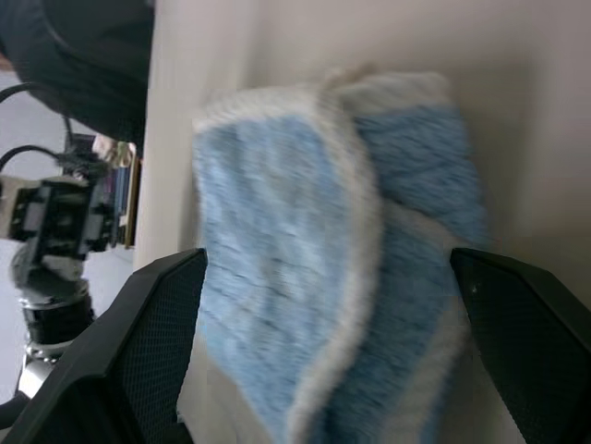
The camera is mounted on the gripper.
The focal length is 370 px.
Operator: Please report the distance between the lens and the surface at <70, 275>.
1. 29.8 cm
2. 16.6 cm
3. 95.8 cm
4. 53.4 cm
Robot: 1
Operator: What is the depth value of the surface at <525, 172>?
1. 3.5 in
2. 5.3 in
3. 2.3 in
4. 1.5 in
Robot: 1
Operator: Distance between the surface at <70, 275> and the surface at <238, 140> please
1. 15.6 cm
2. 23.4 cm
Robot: 2
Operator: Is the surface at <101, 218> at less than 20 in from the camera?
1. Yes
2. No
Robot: 1
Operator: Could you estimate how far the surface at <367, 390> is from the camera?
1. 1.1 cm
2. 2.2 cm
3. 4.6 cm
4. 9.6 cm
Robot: 4
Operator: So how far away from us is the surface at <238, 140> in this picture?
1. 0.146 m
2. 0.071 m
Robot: 1
